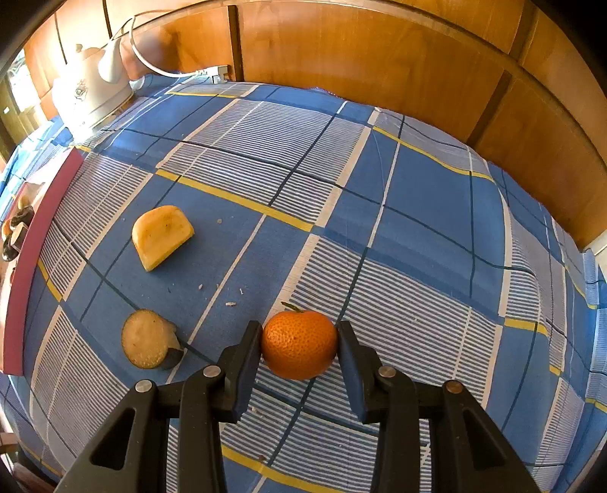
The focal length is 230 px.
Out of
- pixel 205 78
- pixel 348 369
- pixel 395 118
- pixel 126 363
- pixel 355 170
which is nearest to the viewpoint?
pixel 348 369

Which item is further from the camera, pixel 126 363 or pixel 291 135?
pixel 291 135

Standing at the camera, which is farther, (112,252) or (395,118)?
(395,118)

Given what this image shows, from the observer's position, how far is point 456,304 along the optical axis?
0.141 metres

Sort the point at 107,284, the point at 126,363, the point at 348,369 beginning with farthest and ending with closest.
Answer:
the point at 107,284 → the point at 126,363 → the point at 348,369

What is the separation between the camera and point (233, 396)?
6.6 cm

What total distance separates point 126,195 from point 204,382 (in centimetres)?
20.0

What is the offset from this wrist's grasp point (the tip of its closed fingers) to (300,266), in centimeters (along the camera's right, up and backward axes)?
(0.0, 3.5, -2.1)

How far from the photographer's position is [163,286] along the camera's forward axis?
14.0 centimetres

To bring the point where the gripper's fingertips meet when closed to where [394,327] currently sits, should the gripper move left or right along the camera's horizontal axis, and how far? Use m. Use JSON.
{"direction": "right", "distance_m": 0.059}

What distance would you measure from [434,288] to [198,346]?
0.163 metres

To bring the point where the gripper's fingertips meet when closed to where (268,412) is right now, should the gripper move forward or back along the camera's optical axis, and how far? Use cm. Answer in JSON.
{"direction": "back", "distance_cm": 1.8}

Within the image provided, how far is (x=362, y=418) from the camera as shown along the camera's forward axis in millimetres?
63

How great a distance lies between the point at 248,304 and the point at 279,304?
19 millimetres

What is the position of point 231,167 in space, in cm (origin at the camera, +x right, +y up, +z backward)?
(-5.9, 8.5, -18.6)

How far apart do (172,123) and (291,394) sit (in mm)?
311

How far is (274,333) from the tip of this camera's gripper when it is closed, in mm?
30

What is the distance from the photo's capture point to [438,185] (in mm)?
188

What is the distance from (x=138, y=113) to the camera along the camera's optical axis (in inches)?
9.44

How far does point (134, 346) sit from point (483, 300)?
0.800 feet

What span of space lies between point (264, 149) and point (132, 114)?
278 mm

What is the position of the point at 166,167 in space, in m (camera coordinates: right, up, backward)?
(-0.129, 0.096, -0.187)

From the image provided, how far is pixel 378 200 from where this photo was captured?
175 mm

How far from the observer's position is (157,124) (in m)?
0.220

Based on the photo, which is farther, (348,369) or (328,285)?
(328,285)

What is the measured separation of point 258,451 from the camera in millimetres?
99

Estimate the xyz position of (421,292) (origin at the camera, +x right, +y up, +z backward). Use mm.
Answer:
(85, -19, -145)
